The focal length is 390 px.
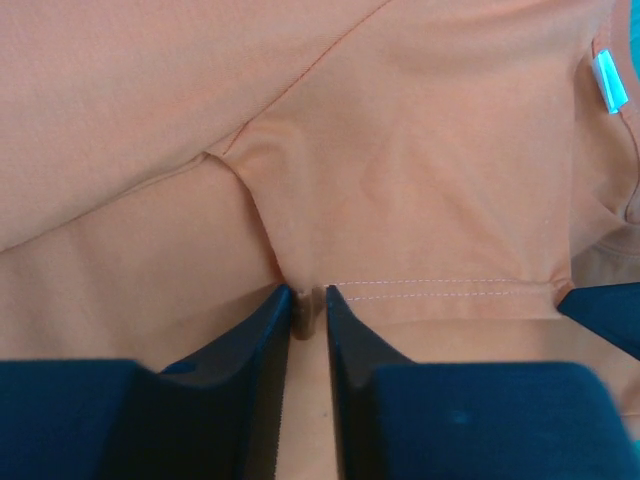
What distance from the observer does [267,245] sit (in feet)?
0.468

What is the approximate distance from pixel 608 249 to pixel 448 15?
15.9 cm

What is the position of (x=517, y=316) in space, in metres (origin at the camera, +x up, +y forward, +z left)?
(-0.034, 0.182, -0.091)

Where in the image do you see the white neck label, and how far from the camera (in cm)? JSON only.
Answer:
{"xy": [608, 80], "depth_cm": 18.5}

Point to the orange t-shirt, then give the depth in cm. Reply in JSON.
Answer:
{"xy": [420, 150], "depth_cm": 16.0}

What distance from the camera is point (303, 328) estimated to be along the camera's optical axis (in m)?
0.152

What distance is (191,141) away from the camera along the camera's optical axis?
12.2 cm

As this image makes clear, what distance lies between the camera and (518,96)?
0.582 feet

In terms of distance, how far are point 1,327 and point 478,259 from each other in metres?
0.176

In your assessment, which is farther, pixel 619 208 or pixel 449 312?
pixel 619 208

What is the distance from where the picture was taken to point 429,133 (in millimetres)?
161

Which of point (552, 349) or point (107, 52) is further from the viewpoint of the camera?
point (552, 349)

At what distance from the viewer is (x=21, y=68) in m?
0.107

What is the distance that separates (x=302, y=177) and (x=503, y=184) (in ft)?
0.321

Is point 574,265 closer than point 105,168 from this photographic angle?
No

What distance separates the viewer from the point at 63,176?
110 mm

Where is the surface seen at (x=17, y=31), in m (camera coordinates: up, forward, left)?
(0.059, 0.107, 0.084)

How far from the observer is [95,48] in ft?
0.369

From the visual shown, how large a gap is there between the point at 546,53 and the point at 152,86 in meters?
0.171
